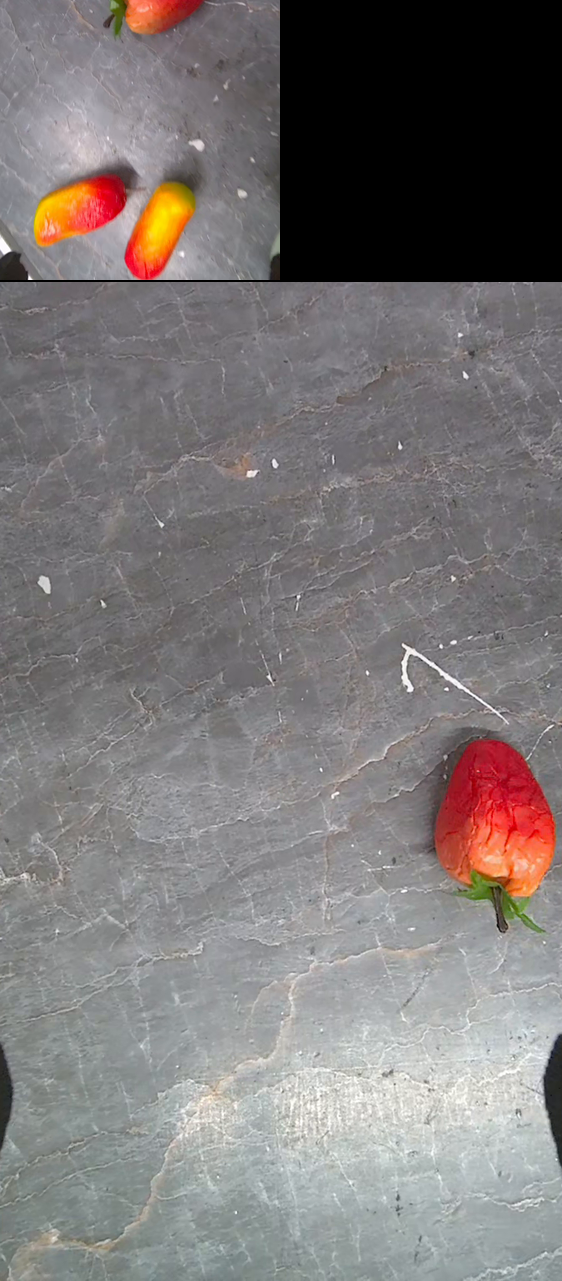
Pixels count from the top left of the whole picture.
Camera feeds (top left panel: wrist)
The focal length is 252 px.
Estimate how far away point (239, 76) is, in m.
0.201
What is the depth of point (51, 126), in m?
0.232
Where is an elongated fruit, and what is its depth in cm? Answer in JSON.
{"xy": [159, 230], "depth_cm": 18.6}
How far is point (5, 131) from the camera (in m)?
0.241
